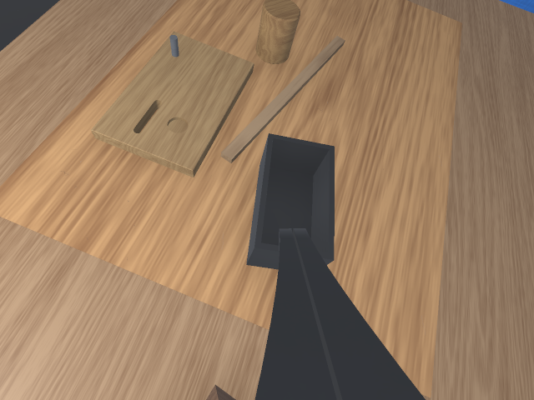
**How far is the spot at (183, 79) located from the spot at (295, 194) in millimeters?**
149

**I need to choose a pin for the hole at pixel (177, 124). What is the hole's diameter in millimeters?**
17

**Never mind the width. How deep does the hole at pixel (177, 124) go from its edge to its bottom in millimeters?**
3

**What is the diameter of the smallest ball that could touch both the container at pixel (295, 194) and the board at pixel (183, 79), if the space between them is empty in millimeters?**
46

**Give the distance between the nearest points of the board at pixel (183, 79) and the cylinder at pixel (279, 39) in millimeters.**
21

